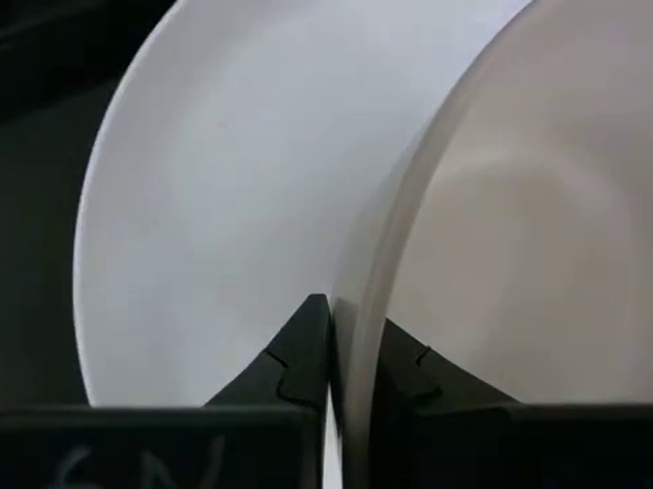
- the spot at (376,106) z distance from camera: 6.9 in
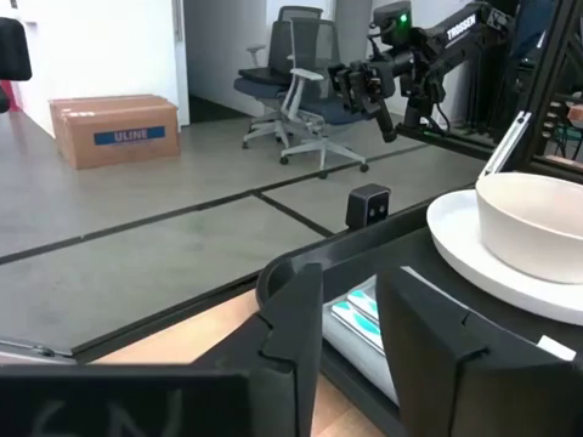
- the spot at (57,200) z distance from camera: 83.9 in
